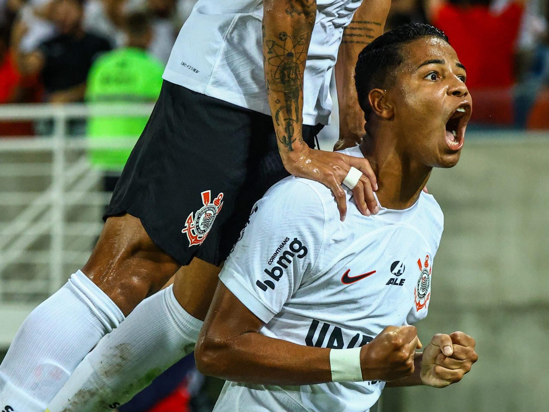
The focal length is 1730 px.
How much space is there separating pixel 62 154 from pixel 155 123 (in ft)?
25.3

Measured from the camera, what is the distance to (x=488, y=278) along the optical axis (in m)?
11.9

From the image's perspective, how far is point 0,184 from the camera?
48.0 ft

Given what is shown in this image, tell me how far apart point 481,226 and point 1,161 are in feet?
14.9

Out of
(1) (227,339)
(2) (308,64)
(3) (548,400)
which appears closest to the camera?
(1) (227,339)

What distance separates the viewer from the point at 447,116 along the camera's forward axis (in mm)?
4881

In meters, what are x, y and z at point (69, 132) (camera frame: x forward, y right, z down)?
(14.29, -1.69, -0.61)

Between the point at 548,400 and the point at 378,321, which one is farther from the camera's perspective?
the point at 548,400

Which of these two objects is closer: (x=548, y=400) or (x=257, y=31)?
(x=257, y=31)

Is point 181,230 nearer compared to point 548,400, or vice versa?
point 181,230

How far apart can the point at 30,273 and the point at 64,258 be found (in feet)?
4.29

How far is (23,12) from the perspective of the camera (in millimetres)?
17368

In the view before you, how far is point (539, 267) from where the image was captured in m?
11.8

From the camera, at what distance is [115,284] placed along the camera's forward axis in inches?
199

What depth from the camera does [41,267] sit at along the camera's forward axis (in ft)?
48.0

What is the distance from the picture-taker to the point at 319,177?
16.1ft

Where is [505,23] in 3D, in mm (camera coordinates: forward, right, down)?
(12846, 1715, -1351)

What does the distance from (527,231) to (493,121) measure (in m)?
0.79

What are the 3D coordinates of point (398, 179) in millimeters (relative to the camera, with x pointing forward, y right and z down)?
(5100, 365, -78)

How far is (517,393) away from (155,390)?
2481 millimetres

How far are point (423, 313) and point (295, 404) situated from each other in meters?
0.69

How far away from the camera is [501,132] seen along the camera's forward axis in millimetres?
11862

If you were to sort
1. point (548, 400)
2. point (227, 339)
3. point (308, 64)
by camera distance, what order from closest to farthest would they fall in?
point (227, 339) < point (308, 64) < point (548, 400)
